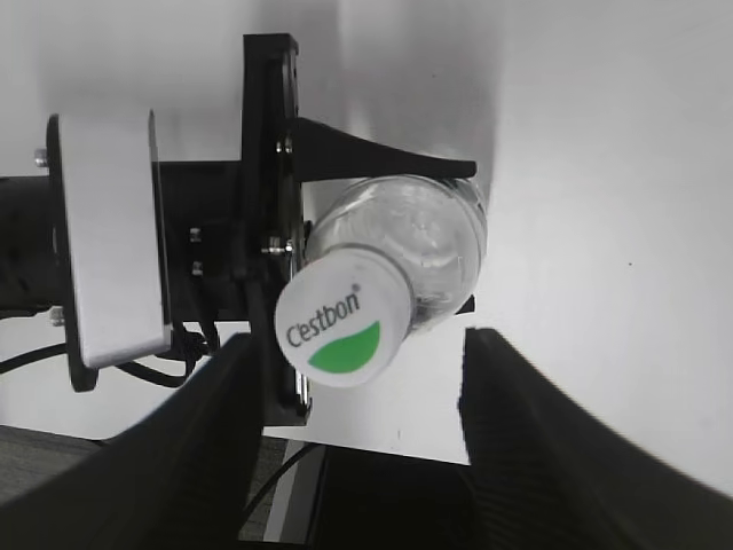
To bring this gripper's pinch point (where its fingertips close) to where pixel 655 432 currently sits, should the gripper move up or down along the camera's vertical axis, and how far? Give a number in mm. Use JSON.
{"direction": "down", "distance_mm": 73}

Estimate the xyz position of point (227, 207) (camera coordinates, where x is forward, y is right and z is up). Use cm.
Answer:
(20.5, -5.2, 1.7)

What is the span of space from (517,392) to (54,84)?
344mm

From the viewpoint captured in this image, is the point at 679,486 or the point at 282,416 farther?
the point at 282,416

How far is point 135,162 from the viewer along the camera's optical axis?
150 millimetres

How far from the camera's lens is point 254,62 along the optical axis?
0.222 m

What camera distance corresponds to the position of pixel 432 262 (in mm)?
191

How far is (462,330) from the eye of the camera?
322 millimetres

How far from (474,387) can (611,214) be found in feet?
0.664

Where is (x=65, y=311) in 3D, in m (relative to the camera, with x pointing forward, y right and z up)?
(0.154, -0.083, -0.016)

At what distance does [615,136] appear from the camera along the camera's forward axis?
26.7 cm

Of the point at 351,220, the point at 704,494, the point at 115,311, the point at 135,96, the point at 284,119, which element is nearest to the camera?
the point at 704,494

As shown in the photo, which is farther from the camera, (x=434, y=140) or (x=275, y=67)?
(x=434, y=140)

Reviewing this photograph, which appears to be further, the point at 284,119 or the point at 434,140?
the point at 434,140

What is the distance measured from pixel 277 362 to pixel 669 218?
0.197 m

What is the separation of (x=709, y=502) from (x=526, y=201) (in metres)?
0.236

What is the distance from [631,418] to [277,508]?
24.77 inches

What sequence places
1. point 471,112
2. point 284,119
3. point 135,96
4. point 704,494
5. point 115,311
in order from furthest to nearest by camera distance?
point 135,96
point 471,112
point 284,119
point 115,311
point 704,494

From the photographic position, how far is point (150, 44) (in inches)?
12.25

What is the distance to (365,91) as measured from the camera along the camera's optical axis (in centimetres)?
29.0

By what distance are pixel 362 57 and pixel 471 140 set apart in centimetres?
6.9

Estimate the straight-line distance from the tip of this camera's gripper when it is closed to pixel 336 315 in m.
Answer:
0.020

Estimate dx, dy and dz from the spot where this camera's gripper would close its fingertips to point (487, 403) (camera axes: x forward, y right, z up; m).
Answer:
(-0.020, 0.022, -0.001)

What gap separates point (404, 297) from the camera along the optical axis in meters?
0.143

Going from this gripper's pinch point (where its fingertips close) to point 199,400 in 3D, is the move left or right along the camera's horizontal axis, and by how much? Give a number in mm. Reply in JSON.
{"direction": "left", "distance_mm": 25}

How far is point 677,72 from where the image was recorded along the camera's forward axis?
25.2 centimetres

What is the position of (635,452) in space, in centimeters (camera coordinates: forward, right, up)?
(7.5, 3.5, -2.6)
